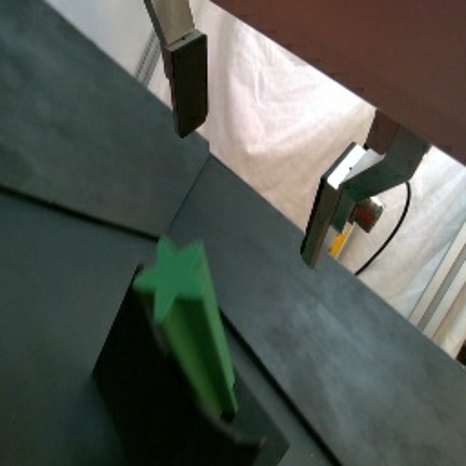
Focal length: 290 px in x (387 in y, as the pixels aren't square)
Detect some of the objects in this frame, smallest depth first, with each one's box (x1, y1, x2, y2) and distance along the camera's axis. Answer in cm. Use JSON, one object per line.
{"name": "green star-shaped block", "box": [133, 237, 238, 415], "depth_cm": 13.0}
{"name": "black plastic holder", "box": [93, 286, 288, 466], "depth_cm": 17.5}
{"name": "white cloth", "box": [191, 0, 466, 317], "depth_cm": 67.7}

